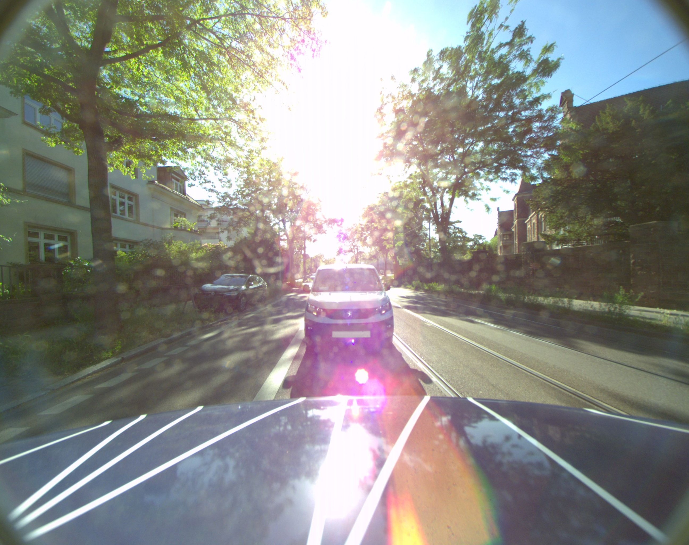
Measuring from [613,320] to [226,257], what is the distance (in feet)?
80.4

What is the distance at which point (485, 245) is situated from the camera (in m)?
75.0

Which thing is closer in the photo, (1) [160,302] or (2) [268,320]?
(2) [268,320]

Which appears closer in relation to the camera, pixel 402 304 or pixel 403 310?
pixel 403 310

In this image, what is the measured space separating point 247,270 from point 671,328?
2860 cm

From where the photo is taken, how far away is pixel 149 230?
17.4 m

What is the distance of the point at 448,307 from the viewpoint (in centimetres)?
1108

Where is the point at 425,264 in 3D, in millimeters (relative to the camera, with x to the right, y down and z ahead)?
(9067, -1217, 27448)

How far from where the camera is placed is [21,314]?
6.38 meters

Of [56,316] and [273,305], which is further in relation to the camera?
[273,305]

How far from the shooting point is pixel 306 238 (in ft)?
134

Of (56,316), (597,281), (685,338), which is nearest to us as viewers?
(685,338)

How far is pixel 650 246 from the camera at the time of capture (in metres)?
7.86

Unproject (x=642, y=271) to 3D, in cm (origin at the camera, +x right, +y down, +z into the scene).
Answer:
(990, -12, 808)

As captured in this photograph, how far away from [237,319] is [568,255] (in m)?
14.4

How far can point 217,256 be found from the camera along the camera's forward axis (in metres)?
22.3

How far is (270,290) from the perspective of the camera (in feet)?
53.9

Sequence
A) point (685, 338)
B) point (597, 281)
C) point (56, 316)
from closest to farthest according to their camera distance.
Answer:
point (685, 338)
point (56, 316)
point (597, 281)

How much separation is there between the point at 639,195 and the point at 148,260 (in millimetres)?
22048

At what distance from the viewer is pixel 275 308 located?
1207 centimetres

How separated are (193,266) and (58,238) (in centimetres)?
576

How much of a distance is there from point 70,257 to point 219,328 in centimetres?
1102

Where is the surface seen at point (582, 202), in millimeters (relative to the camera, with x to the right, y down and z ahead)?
(13422, -4151, 13751)
